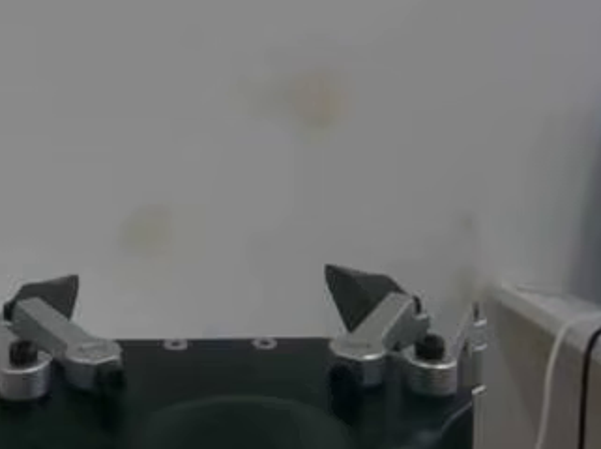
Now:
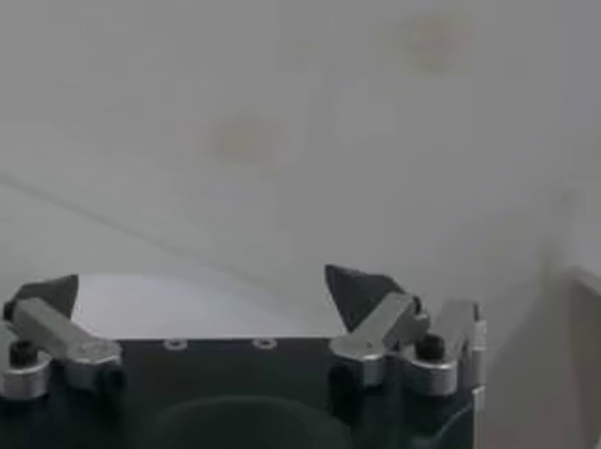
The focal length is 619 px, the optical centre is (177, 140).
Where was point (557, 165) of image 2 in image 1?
[451, 193]
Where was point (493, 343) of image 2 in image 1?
hidden
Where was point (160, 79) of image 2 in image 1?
[61, 183]
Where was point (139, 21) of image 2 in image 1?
[31, 132]
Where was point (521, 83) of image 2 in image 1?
[401, 123]
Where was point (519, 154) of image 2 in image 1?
[415, 189]
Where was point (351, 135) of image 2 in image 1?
[255, 202]
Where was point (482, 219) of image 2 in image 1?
[395, 257]
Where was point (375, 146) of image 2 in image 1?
[280, 208]
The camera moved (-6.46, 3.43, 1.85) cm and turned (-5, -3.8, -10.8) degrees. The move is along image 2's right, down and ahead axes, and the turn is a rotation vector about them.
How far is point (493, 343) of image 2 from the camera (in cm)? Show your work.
In image 1: hidden, so can't triangulate
Depth by eye ≈ 69.4 cm
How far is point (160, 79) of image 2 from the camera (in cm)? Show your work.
In image 1: (61, 183)
Lens distortion: small
With the camera's turn undone = (61, 183) rotated by (5, 3.8, 10.8) degrees = (102, 111)
Parallax in x = 102 - 160 = -58 px
Pixels from centre = 102 - 177 = -75 px
Depth = (focal length × move right - pixels from centre × move ahead) / parallax = (619 × (-6.46) - (-75) × 1.85) / (-58) = (-3998.74 - (-138.75)) / (-58) = -3859.99 / (-58) = 66.6 cm
